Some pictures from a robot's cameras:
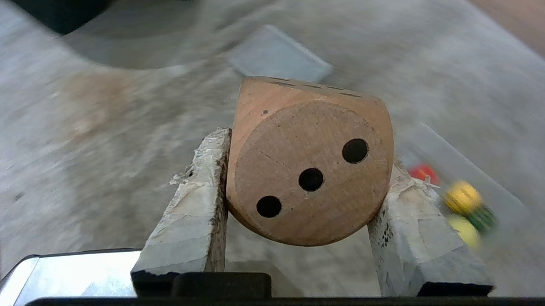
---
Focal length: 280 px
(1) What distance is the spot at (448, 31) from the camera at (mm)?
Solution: It's about 824 millimetres away.
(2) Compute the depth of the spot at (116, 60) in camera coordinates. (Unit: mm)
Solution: It's roughly 942 millimetres from the lens.
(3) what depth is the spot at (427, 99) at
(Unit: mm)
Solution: The spot at (427, 99) sits about 743 millimetres away.
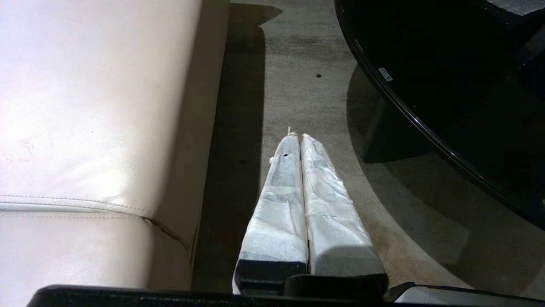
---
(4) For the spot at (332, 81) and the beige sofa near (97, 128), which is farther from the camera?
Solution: That's the spot at (332, 81).
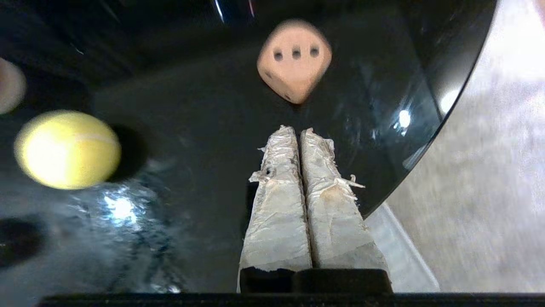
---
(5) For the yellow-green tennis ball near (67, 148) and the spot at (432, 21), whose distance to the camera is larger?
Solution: The spot at (432, 21) sits farther back.
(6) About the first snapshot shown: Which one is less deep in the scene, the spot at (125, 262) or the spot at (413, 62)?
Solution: The spot at (125, 262) is in front.
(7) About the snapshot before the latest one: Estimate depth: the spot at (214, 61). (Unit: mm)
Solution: The spot at (214, 61) sits about 605 millimetres away.
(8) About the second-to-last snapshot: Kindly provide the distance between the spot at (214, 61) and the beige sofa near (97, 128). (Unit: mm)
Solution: Straight line: 342 millimetres.
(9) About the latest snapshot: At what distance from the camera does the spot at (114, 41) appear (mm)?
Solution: The spot at (114, 41) sits about 280 millimetres away.
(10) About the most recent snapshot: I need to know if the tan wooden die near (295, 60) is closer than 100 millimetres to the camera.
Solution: no
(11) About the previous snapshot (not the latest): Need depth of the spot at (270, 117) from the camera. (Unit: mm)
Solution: Looks like 876 millimetres.
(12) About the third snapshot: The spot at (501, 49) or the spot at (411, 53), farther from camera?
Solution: The more distant is the spot at (501, 49).
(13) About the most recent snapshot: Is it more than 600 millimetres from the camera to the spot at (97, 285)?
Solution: no
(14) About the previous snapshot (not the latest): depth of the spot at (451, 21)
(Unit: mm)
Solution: Roughly 456 millimetres.
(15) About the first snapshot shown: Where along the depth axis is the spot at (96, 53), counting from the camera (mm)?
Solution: Around 969 millimetres.
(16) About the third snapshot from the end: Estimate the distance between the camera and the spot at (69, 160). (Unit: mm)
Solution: The spot at (69, 160) sits about 806 millimetres away.
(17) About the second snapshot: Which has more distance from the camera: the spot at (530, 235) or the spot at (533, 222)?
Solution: The spot at (530, 235) is more distant.
